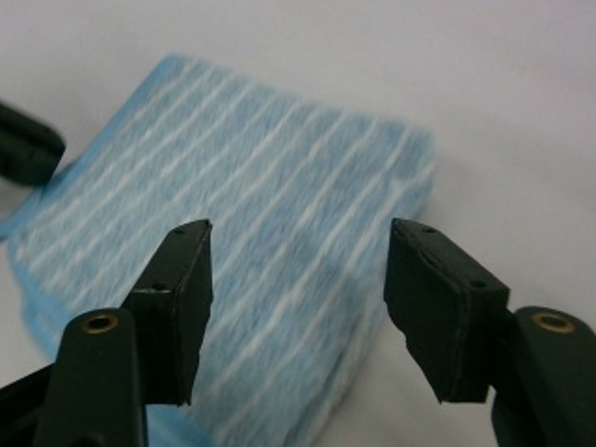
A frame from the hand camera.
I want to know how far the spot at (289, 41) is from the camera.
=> Around 0.253 metres.
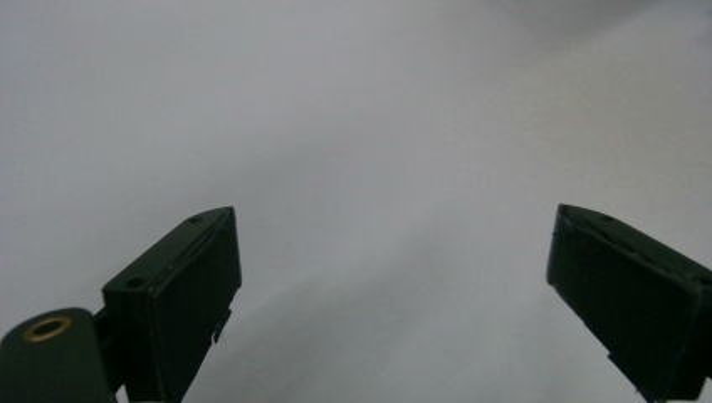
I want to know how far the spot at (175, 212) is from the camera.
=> Around 0.147 metres.
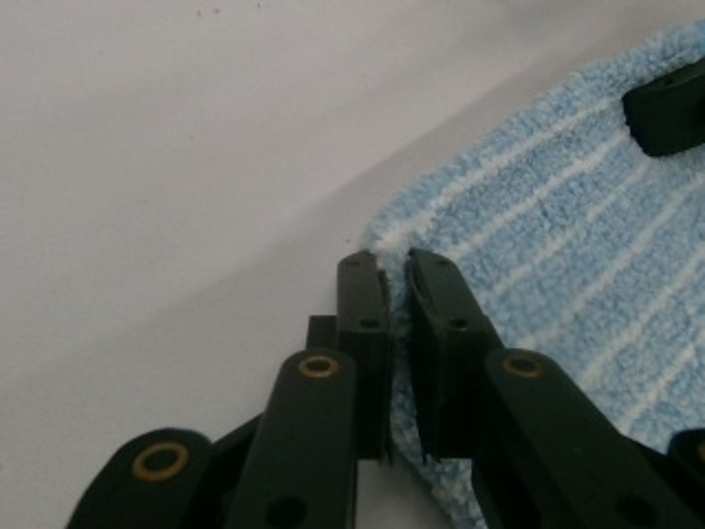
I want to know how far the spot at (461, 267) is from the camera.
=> Around 0.119 metres.
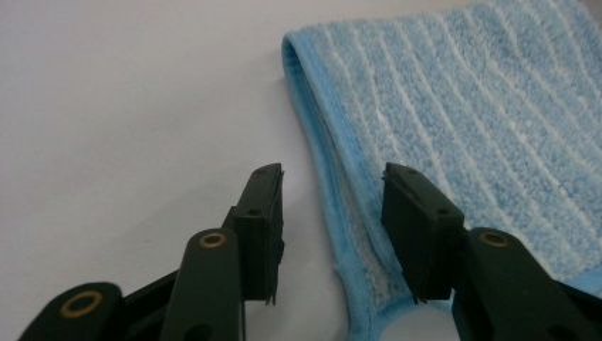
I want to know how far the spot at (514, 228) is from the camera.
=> Around 0.121 metres.
